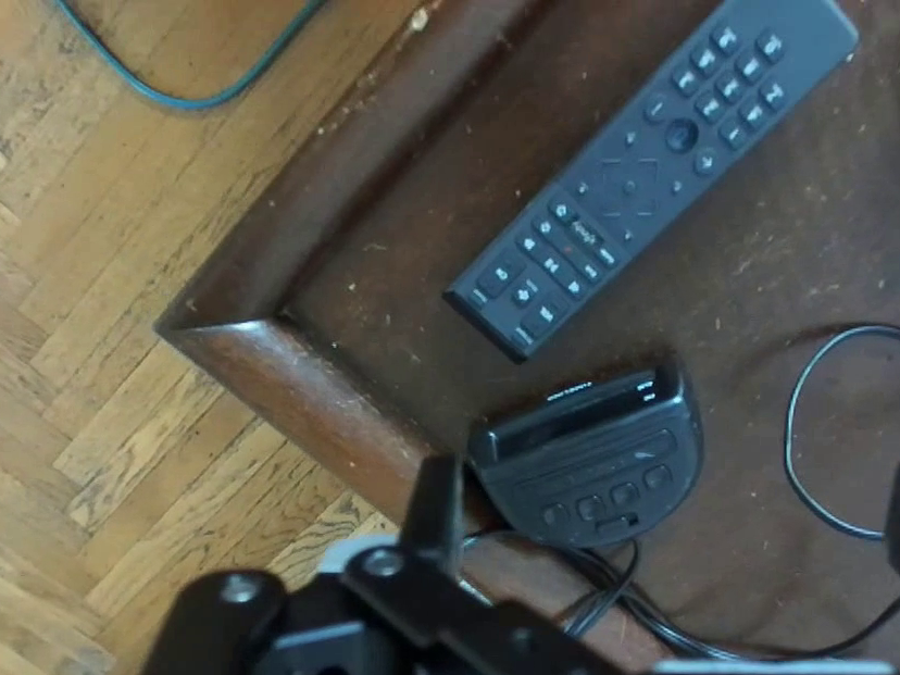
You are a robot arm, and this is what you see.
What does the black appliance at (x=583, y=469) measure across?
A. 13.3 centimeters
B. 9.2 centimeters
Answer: B
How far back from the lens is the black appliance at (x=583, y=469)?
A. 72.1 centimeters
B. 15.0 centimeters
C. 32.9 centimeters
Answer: C
